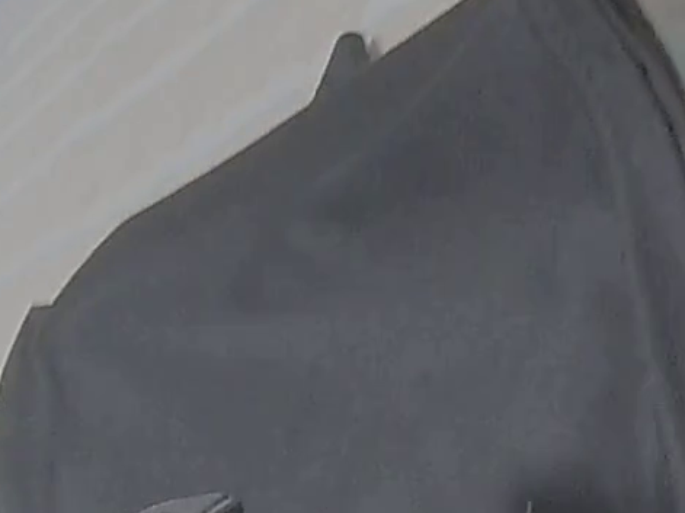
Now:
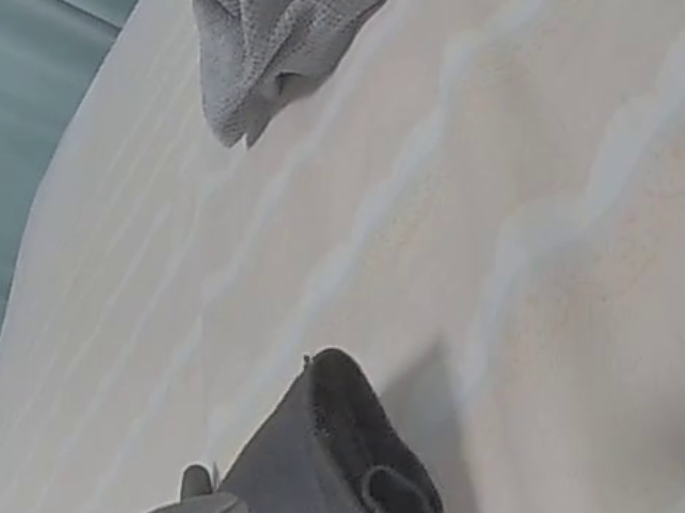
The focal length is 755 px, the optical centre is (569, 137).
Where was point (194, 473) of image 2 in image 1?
[347, 42]
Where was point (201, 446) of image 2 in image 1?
[356, 22]
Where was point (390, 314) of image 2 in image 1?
out of view
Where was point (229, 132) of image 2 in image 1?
out of view
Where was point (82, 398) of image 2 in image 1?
out of view
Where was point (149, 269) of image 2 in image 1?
out of view
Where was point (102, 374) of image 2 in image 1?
out of view
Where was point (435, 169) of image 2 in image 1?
out of view
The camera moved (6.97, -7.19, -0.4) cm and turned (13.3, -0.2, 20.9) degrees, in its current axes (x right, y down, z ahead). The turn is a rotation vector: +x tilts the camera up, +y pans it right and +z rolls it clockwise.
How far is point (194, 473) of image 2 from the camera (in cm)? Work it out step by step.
Same point in image 1: (347, 42)
Lens distortion: too large to triangulate
Estimated depth ≈ 24.5 cm
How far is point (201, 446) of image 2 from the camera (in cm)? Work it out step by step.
Same point in image 1: (356, 22)
Lens distortion: too large to triangulate
Estimated depth ≈ 27.3 cm
